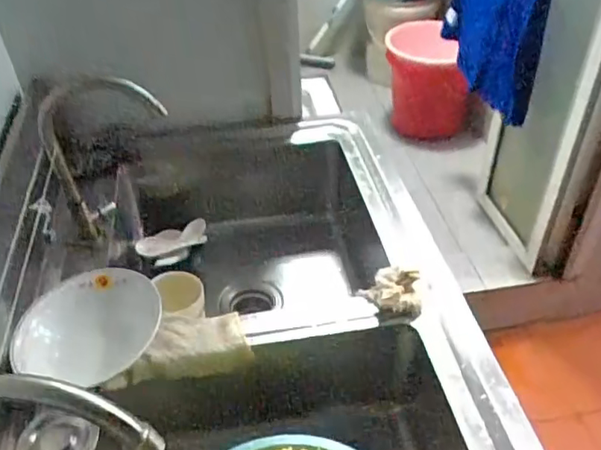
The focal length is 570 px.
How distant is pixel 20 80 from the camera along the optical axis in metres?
0.935

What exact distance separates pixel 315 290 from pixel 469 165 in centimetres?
90.4

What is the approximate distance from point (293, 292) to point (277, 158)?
0.239 m

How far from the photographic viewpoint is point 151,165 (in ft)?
3.320

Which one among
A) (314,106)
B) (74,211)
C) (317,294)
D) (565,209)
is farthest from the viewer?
(314,106)

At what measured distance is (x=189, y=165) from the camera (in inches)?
39.92

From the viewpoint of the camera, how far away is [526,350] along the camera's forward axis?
5.172 ft

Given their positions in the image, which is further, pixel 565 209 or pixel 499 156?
pixel 499 156

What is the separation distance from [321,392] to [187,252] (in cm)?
36.7

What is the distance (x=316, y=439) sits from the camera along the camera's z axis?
0.685 metres

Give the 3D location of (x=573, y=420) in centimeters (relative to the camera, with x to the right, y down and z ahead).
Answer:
(63.4, 45.4, 133.2)

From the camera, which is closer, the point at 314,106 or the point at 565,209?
the point at 565,209

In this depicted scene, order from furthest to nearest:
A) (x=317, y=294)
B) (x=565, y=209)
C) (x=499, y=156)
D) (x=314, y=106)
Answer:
1. (x=314, y=106)
2. (x=499, y=156)
3. (x=565, y=209)
4. (x=317, y=294)

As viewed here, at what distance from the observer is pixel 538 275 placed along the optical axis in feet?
4.717

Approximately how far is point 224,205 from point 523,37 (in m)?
0.773

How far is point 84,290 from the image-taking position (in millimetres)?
698

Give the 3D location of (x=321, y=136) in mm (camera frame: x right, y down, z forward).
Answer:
(37, -155, 1004)

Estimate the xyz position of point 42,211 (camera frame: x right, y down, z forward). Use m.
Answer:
(-0.287, -0.015, 0.638)

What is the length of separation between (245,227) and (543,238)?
717mm

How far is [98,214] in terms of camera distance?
0.814 m

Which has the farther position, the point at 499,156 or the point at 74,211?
the point at 499,156

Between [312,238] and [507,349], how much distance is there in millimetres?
730

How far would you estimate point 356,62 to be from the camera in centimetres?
184.6
